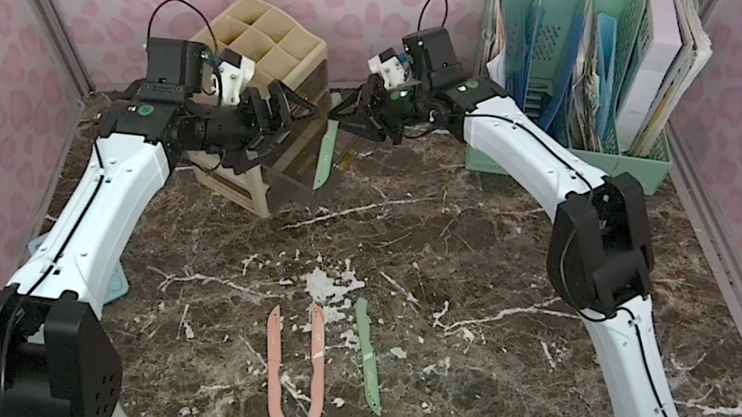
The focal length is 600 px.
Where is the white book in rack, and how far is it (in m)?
(675, 46), 0.918 m
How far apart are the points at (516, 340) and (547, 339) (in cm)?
4.6
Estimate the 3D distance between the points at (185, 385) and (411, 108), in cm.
50.9
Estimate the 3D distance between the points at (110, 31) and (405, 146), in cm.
61.6
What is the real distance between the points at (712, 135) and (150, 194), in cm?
103.0
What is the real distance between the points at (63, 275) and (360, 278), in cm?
56.9
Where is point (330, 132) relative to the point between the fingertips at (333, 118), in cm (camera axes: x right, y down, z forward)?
-0.5, 2.2, -0.8
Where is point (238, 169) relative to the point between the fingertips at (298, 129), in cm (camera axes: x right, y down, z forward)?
-7.8, 5.4, -2.1
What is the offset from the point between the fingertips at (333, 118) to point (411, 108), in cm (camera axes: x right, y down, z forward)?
11.1, -1.2, -10.0
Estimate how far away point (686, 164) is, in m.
1.16
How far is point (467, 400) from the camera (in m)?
0.84
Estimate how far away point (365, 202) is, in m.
1.05
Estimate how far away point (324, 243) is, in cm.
100.7
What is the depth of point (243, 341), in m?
0.90
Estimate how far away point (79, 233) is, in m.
0.50
